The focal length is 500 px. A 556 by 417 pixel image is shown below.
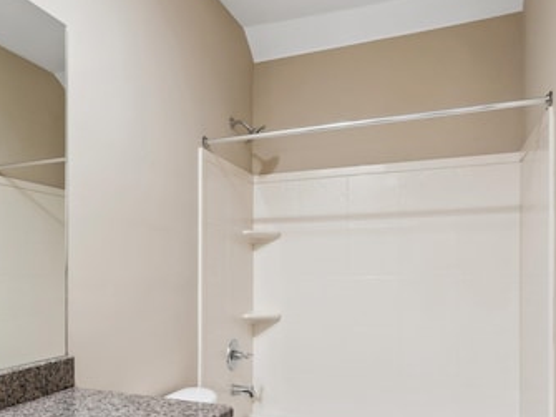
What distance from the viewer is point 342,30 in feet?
10.1

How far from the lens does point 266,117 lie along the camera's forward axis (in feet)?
10.6

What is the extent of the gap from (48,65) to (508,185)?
89.7 inches

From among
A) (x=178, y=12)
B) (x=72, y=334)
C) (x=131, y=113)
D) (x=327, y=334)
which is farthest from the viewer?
(x=327, y=334)

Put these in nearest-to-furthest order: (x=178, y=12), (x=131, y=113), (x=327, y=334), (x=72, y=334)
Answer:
(x=72, y=334), (x=131, y=113), (x=178, y=12), (x=327, y=334)

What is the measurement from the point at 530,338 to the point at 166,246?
5.60 feet

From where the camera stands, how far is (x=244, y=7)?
290 centimetres

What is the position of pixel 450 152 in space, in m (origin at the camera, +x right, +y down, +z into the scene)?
(0.91, -0.29, 2.87)

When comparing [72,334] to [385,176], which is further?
[385,176]

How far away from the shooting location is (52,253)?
4.79 feet

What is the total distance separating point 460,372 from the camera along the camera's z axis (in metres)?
2.70

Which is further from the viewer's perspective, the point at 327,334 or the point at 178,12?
the point at 327,334

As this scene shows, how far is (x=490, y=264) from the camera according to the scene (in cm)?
273

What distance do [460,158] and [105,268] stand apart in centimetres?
199

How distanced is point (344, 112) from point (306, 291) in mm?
1082

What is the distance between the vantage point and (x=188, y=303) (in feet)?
7.40

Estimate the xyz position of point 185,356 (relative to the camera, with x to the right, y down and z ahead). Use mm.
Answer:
(-429, 676, 2189)

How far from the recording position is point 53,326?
1.43 metres

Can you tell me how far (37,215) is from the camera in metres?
1.42

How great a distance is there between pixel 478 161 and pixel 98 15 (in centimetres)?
202

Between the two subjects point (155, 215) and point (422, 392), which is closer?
point (155, 215)

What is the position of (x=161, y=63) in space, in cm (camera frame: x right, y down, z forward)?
(-51, -61, 215)

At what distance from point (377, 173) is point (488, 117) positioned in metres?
0.62
